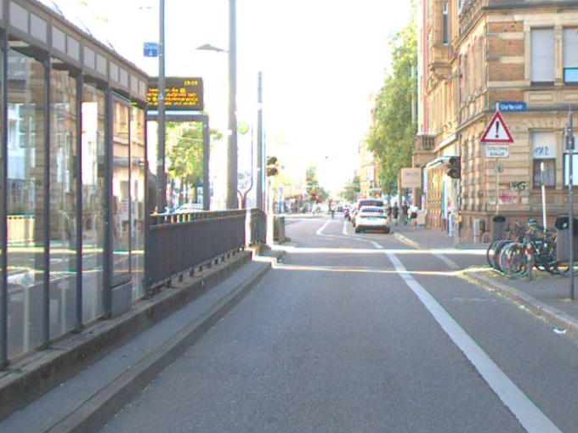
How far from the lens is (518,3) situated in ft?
166

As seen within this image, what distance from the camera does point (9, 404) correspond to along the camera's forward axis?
8.95 m

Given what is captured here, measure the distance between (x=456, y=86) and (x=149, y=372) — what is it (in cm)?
5453

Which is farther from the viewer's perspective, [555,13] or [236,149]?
[555,13]

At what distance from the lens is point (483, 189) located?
54102mm

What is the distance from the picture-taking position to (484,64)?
175ft

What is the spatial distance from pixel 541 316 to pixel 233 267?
868cm

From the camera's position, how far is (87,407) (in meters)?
9.65

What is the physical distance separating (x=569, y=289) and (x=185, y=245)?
7263 mm

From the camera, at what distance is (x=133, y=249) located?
16958mm

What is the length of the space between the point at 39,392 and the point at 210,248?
1422 cm

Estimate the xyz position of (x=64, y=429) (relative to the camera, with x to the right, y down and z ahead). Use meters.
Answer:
(-1.41, 1.27, 8.78)

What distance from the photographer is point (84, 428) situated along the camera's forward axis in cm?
894

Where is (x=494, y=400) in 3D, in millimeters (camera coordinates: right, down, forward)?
(1695, 1445, 11257)

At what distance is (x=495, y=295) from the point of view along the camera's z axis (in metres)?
24.8

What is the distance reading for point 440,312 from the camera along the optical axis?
20.6m

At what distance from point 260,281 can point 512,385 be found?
1582cm

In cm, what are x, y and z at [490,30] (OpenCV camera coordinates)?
(759, -665, 5102)

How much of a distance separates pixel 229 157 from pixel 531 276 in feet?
29.7
